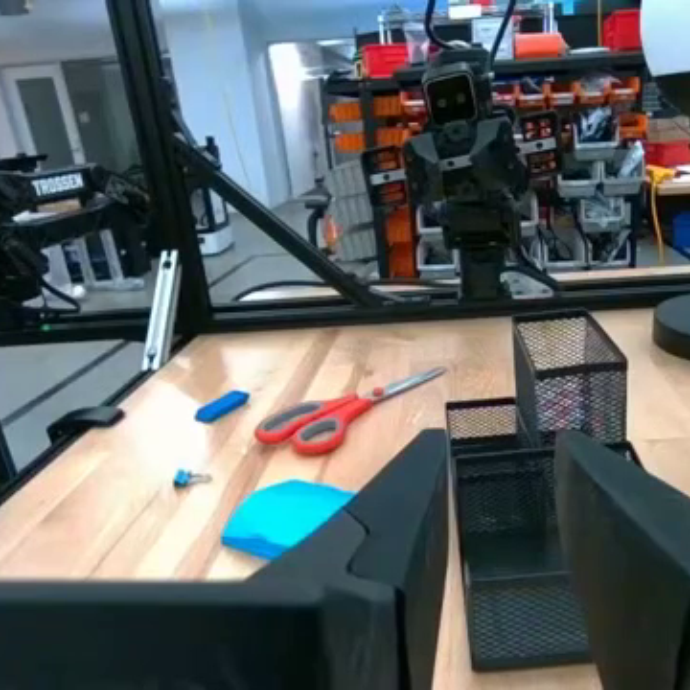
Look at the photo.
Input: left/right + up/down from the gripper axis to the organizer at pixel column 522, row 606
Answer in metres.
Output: Right by 0.031 metres, down by 0.174 metres.
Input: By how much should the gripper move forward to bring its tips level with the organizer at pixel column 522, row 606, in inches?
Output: 5.8 inches.
